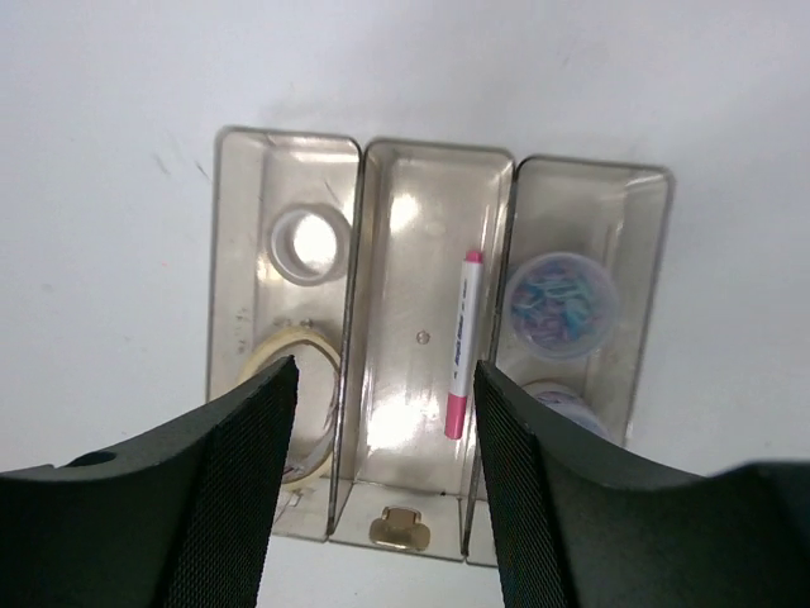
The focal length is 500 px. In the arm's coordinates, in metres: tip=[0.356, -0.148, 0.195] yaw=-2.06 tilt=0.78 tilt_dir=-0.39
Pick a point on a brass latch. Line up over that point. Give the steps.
Brass latch: at (400, 527)
Spot straight below the gripper: (423, 307)
Error right in the picture ≈ -0.009 m
Error up in the picture ≈ -0.133 m
Picture right, in the arm's axes = (cos(yaw), sin(yaw)) = (cos(-2.06), sin(-2.06)) = (-0.470, -0.883)
Picture up, in the arm's axes = (-sin(yaw), cos(yaw)) = (0.883, -0.470)
Move = error right × picture right + error up × picture up = -0.009 × (-0.470, -0.883) + (-0.133) × (0.883, -0.470) = (-0.113, 0.070) m
New position = tip + move = (0.356, -0.148) + (-0.113, 0.070) = (0.243, -0.078) m
Distance to move = √((-0.113)² + 0.070²) = 0.133 m
Lined up before the move (within 0.02 m)? 0.133 ≥ 0.02, so no
